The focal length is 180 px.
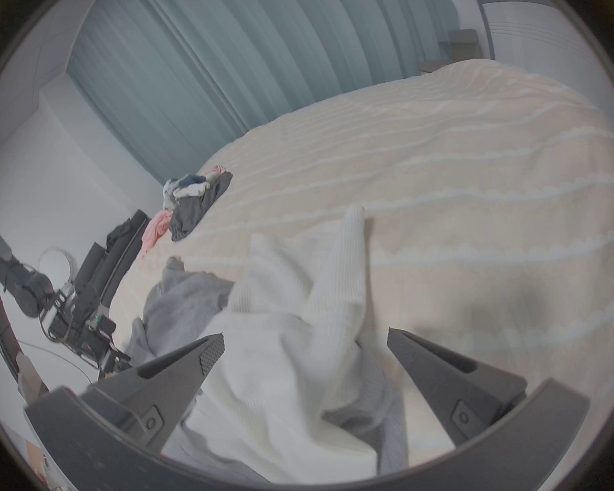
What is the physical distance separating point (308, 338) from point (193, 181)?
651mm

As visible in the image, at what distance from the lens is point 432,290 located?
0.132m

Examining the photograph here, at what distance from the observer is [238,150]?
0.888 m

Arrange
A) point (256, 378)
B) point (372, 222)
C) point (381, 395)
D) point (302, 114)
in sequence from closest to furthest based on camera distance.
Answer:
1. point (381, 395)
2. point (256, 378)
3. point (372, 222)
4. point (302, 114)

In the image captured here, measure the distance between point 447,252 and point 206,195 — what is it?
618mm

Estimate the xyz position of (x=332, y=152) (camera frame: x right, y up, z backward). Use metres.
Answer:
(0.058, 0.207, -0.363)

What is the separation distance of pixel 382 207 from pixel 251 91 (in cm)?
146.6

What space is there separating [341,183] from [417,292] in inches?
8.03

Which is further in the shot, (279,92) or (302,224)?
(279,92)

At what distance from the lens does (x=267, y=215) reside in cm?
31.8

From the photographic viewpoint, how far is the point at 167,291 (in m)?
0.304

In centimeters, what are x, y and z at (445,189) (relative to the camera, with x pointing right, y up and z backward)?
(16.6, 6.7, -17.3)

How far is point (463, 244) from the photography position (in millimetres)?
134

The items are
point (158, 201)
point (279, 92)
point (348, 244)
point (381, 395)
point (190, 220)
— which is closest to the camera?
point (381, 395)

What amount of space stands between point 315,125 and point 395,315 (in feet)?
2.118

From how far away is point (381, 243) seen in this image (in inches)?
7.15

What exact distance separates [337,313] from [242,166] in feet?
2.211

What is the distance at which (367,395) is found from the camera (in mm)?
98

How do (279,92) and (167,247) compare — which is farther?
(279,92)

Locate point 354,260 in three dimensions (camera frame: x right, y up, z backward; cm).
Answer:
(4.5, -1.5, -16.5)

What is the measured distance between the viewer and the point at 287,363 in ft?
0.389

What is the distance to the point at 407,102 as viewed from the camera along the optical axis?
0.366m
